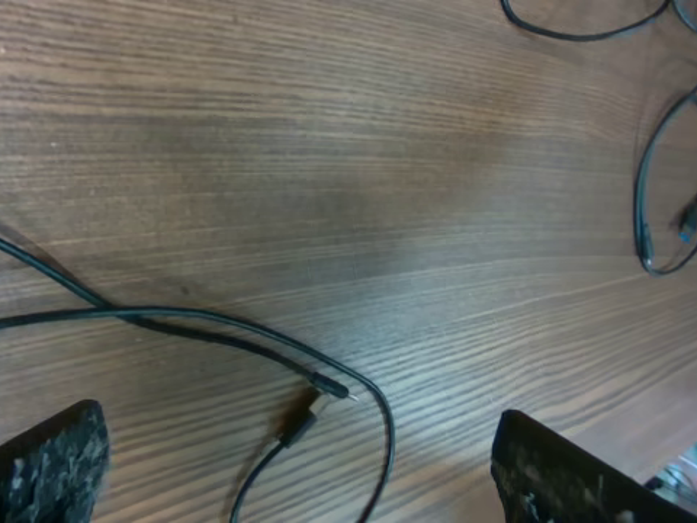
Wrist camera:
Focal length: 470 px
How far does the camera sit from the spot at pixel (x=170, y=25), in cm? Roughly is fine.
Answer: Depth: 17 cm.
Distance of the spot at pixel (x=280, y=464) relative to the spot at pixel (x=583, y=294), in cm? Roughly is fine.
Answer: Straight line: 29 cm.
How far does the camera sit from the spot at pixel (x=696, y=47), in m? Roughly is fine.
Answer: 0.45 m, roughly.
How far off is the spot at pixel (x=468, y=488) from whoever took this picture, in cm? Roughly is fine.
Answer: Maybe 36 cm.
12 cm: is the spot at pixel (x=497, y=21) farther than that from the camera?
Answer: yep
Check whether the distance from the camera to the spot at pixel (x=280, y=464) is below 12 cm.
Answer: nope
